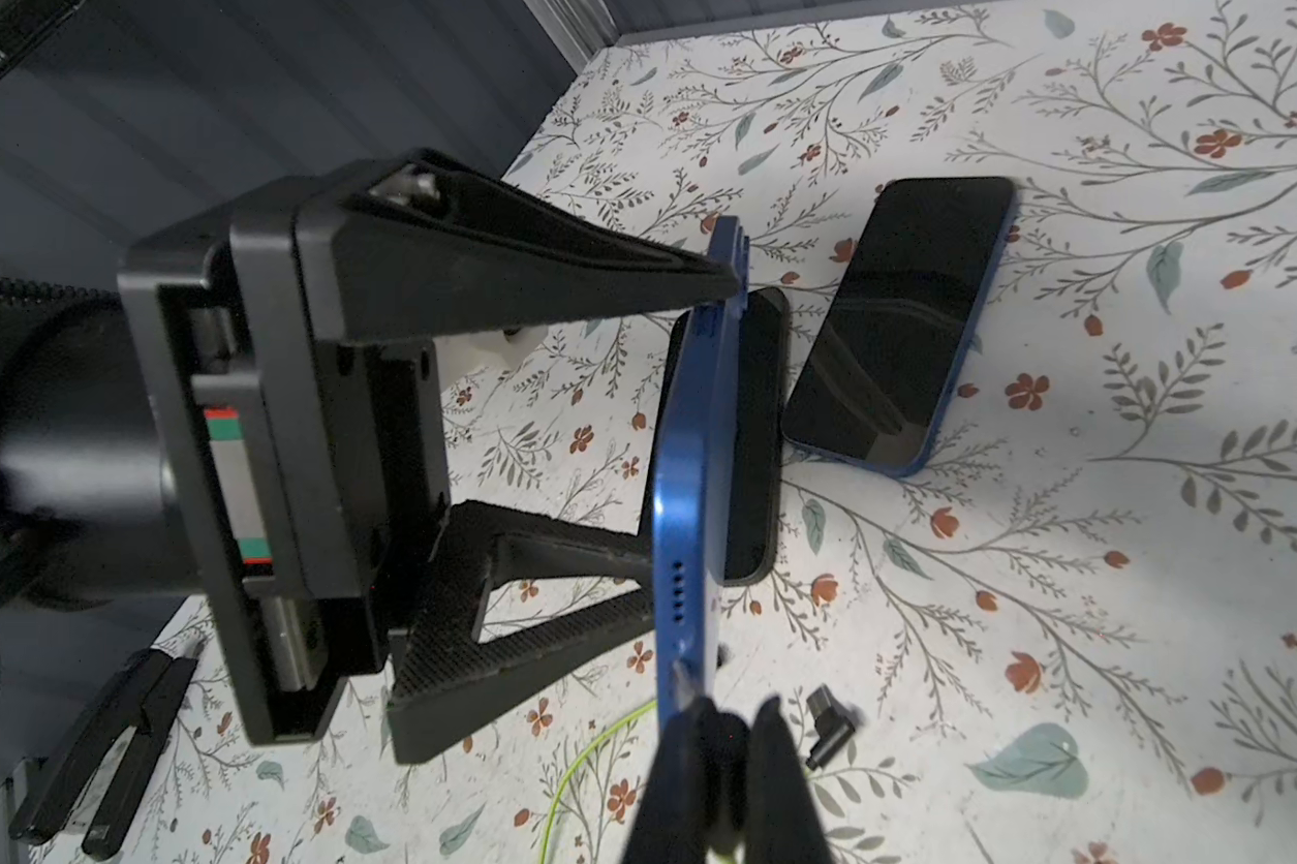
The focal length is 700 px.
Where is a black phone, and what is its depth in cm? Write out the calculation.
Position in the image: (879, 378)
Edges: (845, 461), (953, 178)
Apparent size = √((953 - 845)² + (461 - 178)²) = 303 px
Real size ≈ 14.6 cm
Depth = focal length · real size / apparent size = 700 · 14.6 / 303 = 33.7 cm
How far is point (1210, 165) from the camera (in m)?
0.290
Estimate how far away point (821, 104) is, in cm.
45.0
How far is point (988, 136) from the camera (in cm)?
36.4
